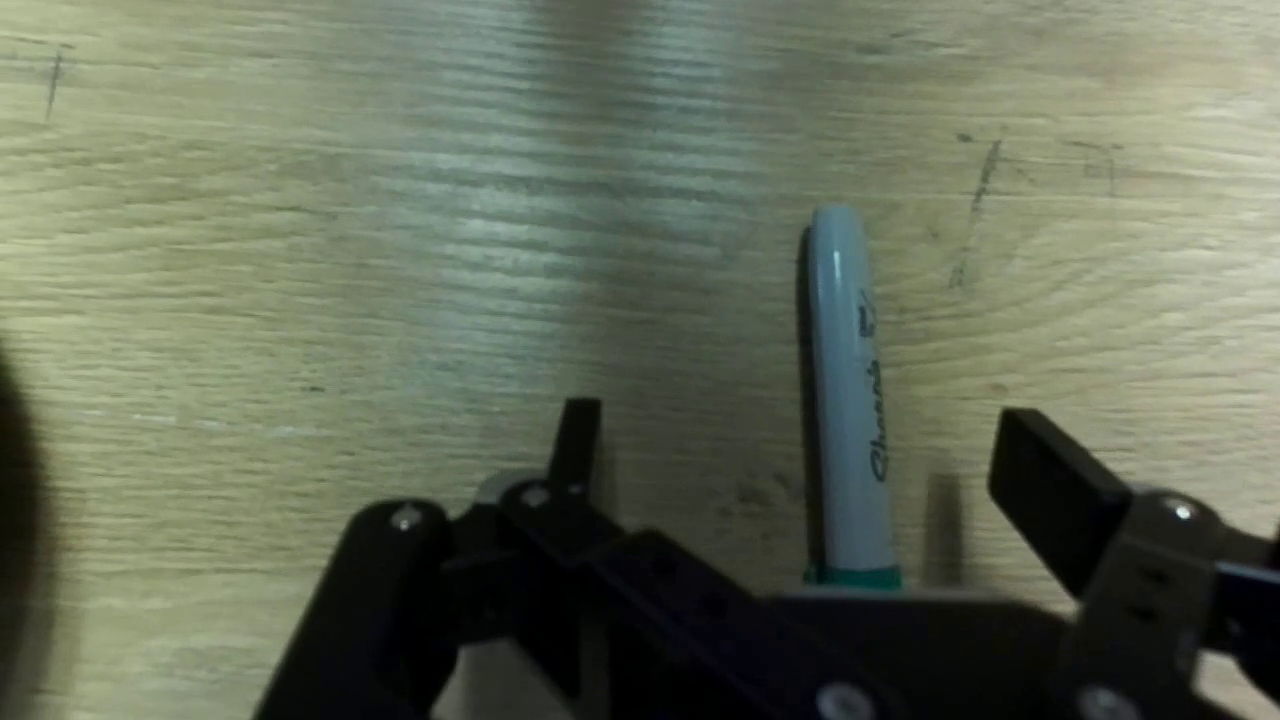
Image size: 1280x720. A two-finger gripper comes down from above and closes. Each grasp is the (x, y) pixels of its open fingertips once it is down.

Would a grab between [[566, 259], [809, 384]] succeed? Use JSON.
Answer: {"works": false, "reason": "finger_hits_object"}

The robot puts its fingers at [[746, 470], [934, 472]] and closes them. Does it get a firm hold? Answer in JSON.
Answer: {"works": true}

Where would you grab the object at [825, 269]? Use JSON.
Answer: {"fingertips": [[764, 387], [912, 392]]}

